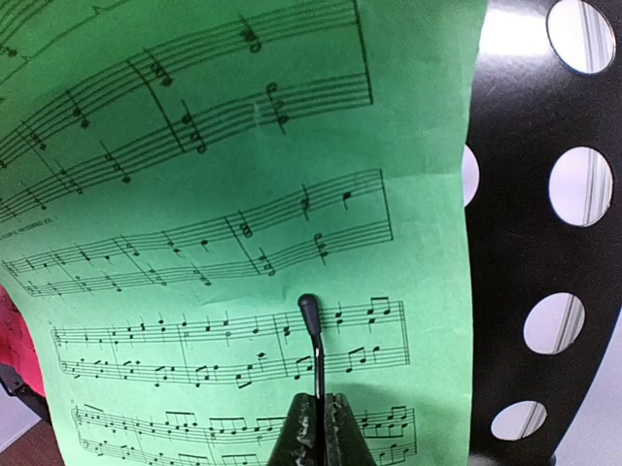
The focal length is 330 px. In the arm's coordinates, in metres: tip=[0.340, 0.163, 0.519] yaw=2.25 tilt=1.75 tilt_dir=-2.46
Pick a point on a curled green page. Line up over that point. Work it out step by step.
Curled green page: pixel (215, 160)
Going straight down, the gripper lands at: (320, 407)
Gap right in the image ≈ -0.023 m
Gap up in the image ≈ 0.000 m
Image right, in the arm's axes = (cos(yaw), sin(yaw)) = (cos(2.25), sin(2.25)) = (-0.628, 0.778)
Image up, in the arm's axes = (-sin(yaw), cos(yaw)) = (-0.778, -0.628)
Move = gap right × image right + gap up × image up = -0.023 × (-0.628, 0.778) + 0.000 × (-0.778, -0.628) = (0.014, -0.018) m
New position = tip + move = (0.340, 0.163) + (0.014, -0.018) = (0.354, 0.145) m
Length of the move = √(0.014² + (-0.018)²) = 0.023 m
Lined up already (within 0.02 m)? 0.023 ≥ 0.02, so no
